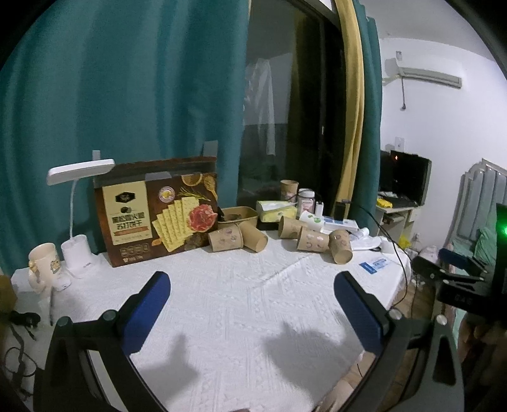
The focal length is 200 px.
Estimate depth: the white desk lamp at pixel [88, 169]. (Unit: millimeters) I'd say 267 mm.
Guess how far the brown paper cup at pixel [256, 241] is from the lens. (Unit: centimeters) I'd say 53.7 cm.
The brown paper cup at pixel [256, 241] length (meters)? Looks like 0.088 m.
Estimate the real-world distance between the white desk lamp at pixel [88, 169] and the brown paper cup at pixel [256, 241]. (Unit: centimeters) roughly 44.9 cm
